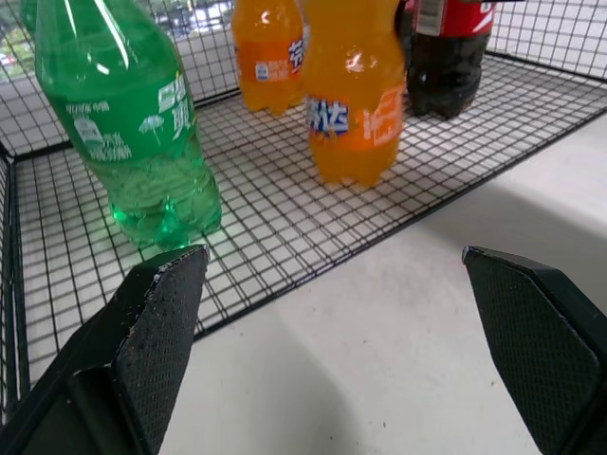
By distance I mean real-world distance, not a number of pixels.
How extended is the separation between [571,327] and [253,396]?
0.12 metres

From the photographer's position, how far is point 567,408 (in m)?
0.06

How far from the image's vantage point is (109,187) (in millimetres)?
197

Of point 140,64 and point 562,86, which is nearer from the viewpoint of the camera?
point 140,64

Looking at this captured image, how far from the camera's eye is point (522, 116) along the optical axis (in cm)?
31.3

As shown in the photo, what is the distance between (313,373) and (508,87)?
0.34 m

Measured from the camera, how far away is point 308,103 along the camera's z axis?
233 millimetres

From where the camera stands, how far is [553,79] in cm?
35.9

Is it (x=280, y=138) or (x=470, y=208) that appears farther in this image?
(x=280, y=138)

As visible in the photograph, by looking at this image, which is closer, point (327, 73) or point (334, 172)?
point (327, 73)

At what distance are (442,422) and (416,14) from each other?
0.28 meters

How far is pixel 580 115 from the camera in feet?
1.00

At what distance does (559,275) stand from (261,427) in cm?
11.7

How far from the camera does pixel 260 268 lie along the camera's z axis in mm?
209

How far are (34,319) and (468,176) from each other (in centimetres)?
27.4

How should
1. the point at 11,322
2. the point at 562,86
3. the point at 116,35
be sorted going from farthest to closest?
the point at 562,86 → the point at 11,322 → the point at 116,35

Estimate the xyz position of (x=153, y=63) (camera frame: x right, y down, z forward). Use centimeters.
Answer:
(-6.7, -7.3, 16.4)

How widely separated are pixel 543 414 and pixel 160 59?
183mm

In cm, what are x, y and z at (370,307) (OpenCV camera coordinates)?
(3.2, 3.8, 18.1)

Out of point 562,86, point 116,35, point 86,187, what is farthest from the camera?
point 562,86

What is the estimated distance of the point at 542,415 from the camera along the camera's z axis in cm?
7.0

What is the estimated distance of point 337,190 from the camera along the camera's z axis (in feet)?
0.85

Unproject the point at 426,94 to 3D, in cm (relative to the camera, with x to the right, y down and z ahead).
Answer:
(10.1, -11.2, 30.7)
